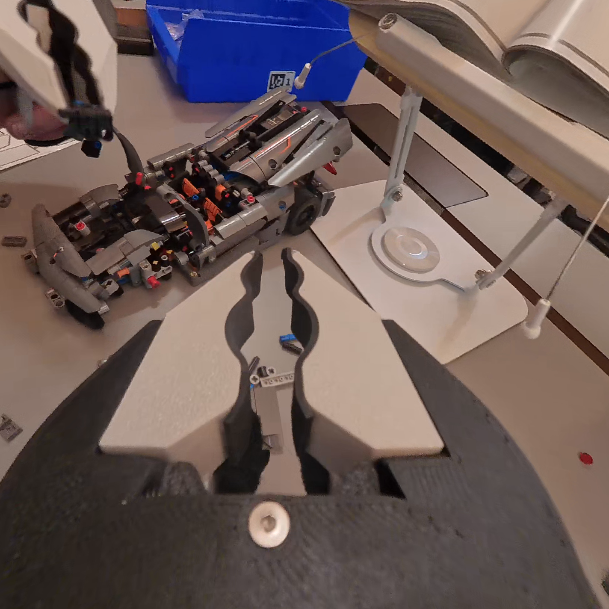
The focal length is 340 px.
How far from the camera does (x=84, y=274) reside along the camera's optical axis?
22.6 centimetres

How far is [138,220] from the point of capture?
0.877 feet

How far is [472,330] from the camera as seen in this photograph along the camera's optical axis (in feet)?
1.104

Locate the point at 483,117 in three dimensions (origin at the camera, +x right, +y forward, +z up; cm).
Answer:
(11.3, 22.5, 12.0)

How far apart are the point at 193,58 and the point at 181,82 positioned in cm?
3.5

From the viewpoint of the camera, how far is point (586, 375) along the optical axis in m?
0.345

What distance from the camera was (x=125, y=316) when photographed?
25.9 centimetres

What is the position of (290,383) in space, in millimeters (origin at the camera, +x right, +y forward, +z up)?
(-12, 264, -58)

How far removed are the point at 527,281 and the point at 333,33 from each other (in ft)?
1.316

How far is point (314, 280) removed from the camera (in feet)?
0.368

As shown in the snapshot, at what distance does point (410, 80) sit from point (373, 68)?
1.946 meters

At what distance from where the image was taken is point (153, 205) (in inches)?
10.62

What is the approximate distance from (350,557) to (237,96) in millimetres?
553

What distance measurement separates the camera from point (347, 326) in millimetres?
94

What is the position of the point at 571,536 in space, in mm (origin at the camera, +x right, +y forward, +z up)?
(176, 257, -153)

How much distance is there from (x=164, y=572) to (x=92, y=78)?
21.9cm

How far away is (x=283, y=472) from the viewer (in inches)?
9.01

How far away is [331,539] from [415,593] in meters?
0.011
